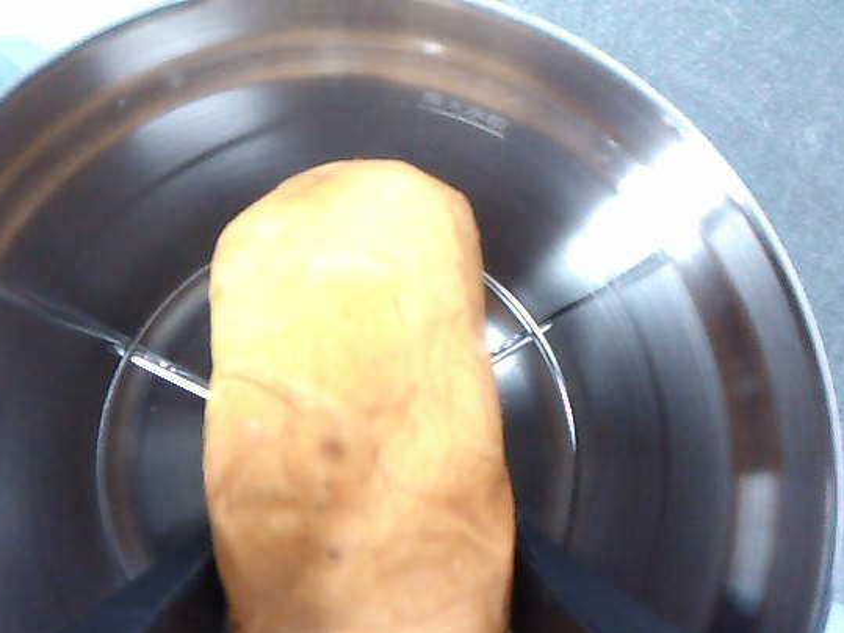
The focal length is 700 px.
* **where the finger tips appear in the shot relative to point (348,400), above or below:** below
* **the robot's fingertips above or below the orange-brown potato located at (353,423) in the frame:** below
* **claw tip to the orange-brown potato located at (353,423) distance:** 36mm
